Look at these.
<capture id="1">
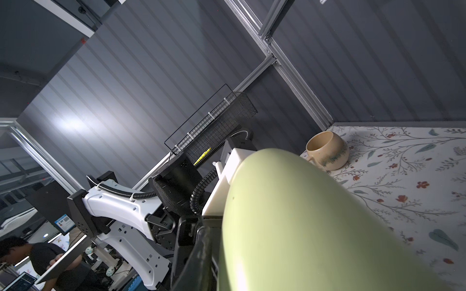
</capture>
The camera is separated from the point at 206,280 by 63mm.
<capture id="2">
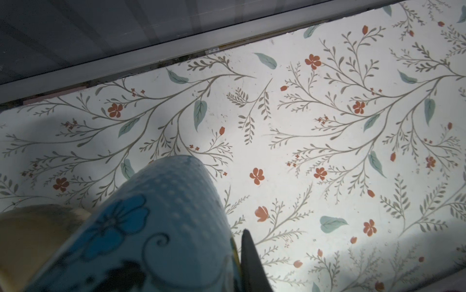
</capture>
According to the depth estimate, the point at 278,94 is 195mm from the camera.
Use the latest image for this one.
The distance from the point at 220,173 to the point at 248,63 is 126mm.
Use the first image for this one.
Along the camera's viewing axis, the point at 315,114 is 739mm out.
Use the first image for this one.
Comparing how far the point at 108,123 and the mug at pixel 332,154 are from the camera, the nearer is the mug at pixel 332,154.
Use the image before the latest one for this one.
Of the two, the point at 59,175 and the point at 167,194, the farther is the point at 59,175.
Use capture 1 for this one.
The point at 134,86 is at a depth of 703mm.
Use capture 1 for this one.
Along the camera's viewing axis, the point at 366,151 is 447mm out.
